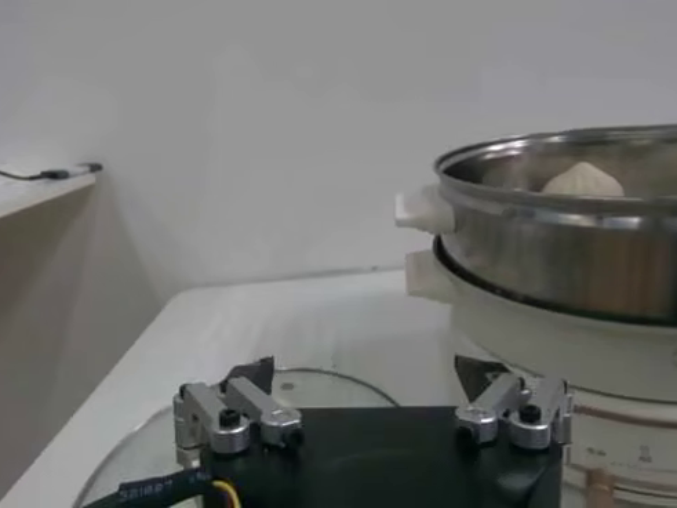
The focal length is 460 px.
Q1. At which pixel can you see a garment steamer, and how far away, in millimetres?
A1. I can't answer that: there isn't a garment steamer in the photo.

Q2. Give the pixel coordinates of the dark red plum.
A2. No dark red plum in view, so I can't say.

Q3. camera to pixel (455, 439) longer than camera to pixel (230, 104)? (Y/N)
A3. N.

